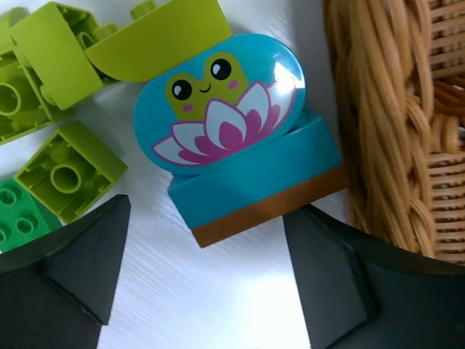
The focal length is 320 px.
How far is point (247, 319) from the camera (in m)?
0.18
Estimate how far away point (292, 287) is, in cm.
17.0
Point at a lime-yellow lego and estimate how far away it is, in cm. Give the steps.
Position in the image: (168, 33)
Opposite edges: (96, 66), (217, 2)
Span in pixels = sqrt((217 - 96)^2 + (66 - 2)^2) = 137 px
Actual span: about 4.5 cm
Depth = focal length * actual span / span in pixels = 320 * 4.5 / 137 = 10.5 cm
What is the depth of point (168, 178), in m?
0.15
